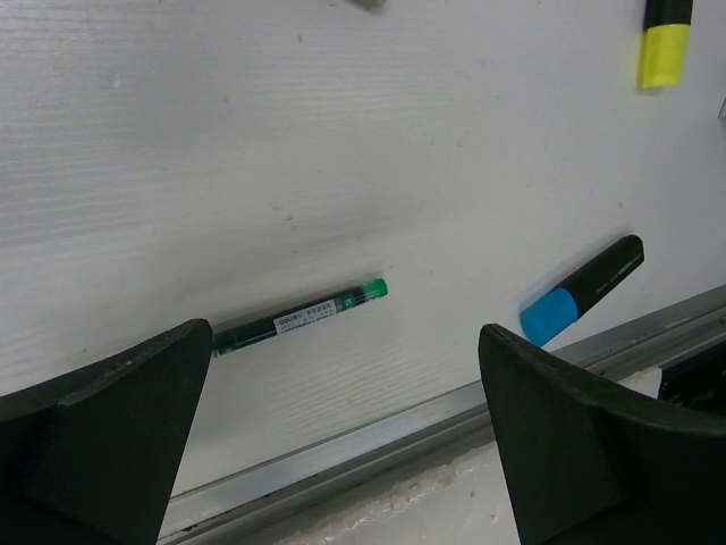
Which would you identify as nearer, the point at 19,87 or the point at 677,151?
the point at 19,87

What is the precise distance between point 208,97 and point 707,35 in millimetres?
317

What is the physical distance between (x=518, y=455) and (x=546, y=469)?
1.7 centimetres

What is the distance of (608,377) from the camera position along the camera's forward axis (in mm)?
341

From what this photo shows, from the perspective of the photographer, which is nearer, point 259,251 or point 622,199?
point 259,251

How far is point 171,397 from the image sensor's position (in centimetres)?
12.0

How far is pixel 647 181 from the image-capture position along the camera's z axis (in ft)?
0.973

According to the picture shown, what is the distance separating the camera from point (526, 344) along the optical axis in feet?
0.387

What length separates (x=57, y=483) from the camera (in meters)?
0.075

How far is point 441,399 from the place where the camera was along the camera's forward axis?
0.268m

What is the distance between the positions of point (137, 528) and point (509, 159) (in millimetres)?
228

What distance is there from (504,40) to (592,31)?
2.50 inches

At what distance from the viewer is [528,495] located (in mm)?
106

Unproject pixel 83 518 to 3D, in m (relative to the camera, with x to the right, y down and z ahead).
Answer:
(-0.052, 0.045, 0.083)

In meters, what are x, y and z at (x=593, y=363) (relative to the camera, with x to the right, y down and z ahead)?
(0.177, 0.063, 0.331)

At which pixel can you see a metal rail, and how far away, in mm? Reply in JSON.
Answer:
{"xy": [373, 432], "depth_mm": 251}

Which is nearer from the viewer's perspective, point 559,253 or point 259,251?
point 259,251

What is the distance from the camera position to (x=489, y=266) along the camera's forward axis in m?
0.255
